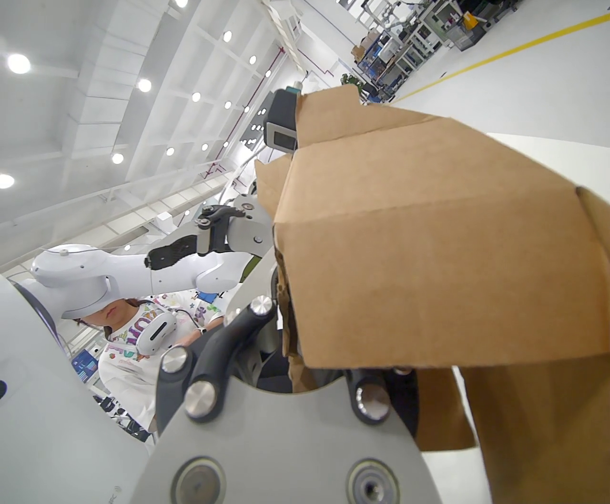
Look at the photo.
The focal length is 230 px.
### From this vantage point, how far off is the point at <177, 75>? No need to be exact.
409 centimeters

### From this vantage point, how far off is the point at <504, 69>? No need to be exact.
140 centimeters

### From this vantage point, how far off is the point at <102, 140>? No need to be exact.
393 centimeters

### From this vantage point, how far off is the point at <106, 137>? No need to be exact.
395 centimeters

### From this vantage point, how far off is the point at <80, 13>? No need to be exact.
250 centimeters

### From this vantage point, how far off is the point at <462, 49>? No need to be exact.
214 centimeters

